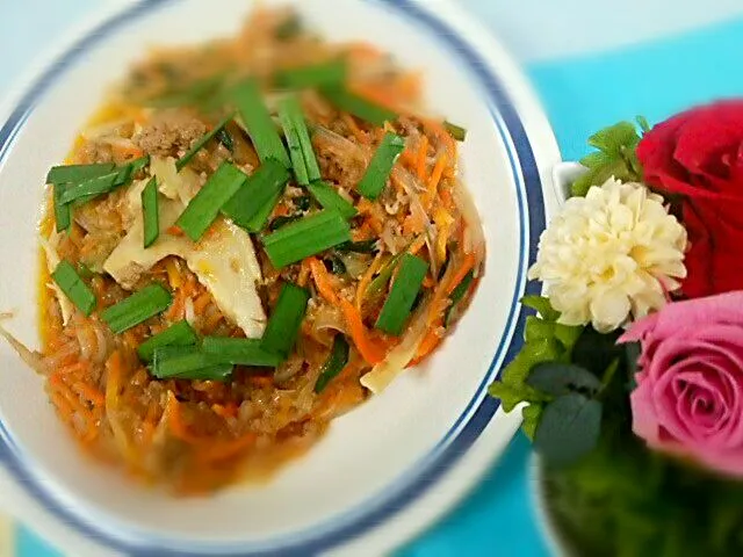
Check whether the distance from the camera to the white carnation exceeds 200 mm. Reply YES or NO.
YES.
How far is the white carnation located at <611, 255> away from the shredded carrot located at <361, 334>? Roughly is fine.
145 mm.
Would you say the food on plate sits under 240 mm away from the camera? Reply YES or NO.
NO.
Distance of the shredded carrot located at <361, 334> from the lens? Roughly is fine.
444 mm.
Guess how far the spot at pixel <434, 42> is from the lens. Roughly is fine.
420 mm.
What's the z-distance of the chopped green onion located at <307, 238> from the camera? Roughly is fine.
438 mm.
